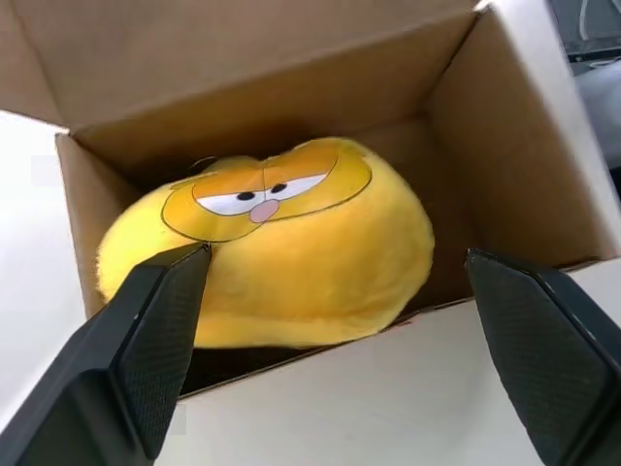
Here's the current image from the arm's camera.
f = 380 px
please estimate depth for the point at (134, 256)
around 112 millimetres

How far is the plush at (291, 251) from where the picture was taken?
around 105 millimetres

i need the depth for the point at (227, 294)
around 106 millimetres

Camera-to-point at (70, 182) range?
around 132 millimetres

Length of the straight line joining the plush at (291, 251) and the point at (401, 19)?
around 93 millimetres

